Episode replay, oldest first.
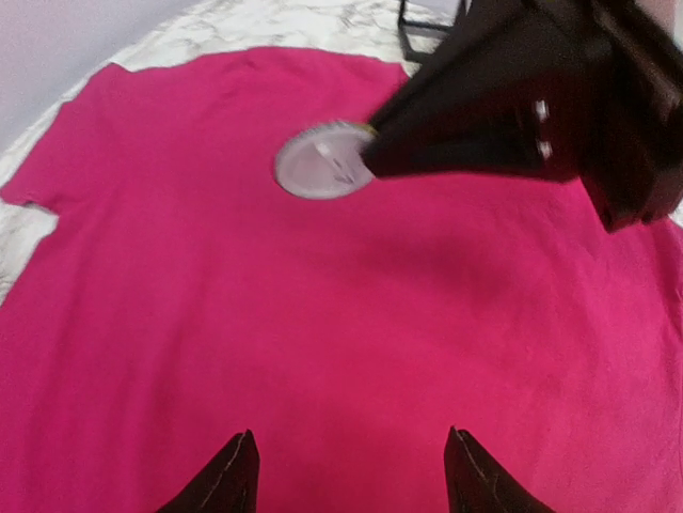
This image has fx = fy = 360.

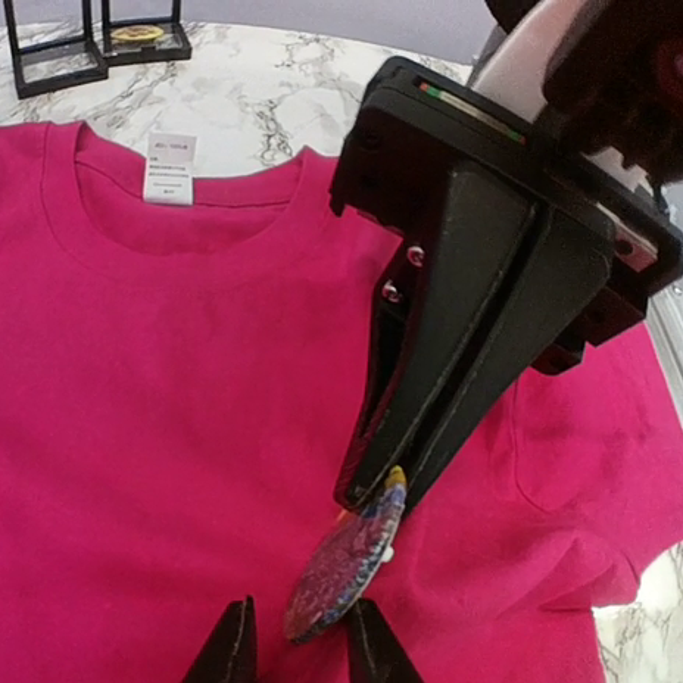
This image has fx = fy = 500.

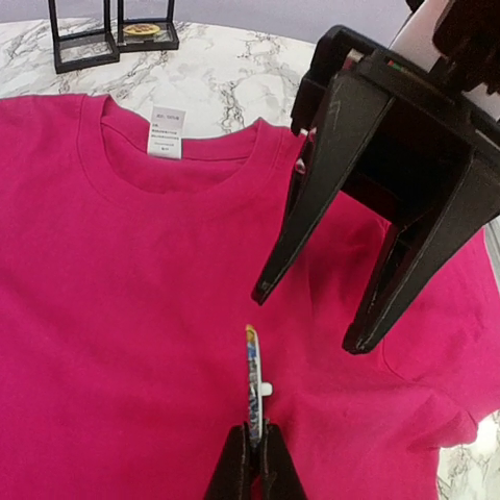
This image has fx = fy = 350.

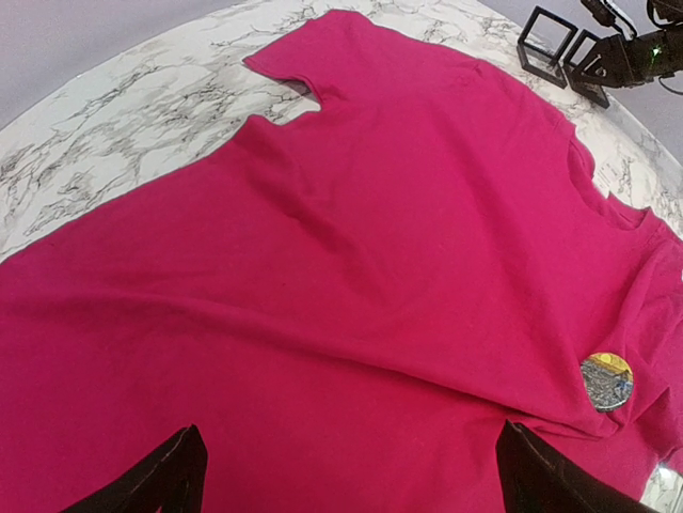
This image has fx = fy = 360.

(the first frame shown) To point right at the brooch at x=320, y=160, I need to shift 1.1 cm to the left and 6.9 cm up.
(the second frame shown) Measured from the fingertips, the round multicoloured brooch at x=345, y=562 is 1.7 cm away.
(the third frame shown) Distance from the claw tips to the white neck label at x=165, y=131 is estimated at 23.4 cm.
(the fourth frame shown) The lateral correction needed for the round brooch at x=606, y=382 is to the right.
